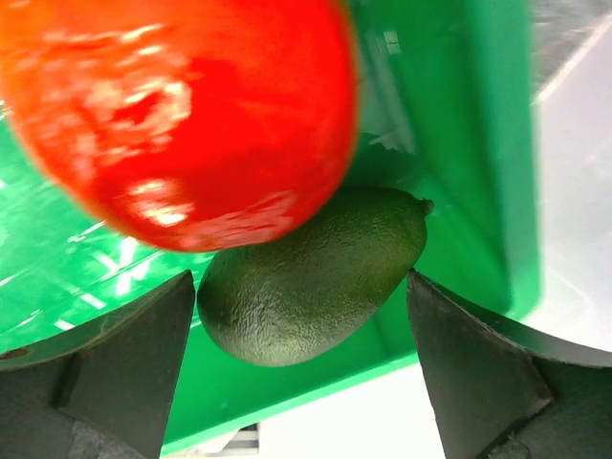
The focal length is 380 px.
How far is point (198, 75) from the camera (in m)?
0.06
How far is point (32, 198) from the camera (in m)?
0.14
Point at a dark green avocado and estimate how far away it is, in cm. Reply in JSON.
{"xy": [320, 287], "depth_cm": 12.5}
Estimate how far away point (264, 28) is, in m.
0.06
